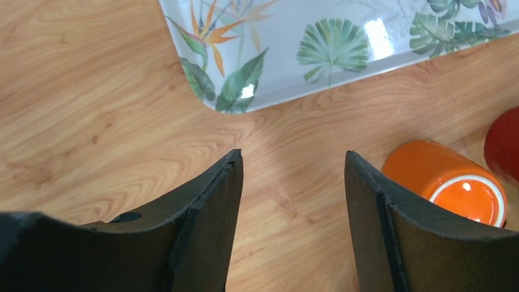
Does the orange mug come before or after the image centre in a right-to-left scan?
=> before
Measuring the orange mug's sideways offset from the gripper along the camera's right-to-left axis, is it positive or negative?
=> negative
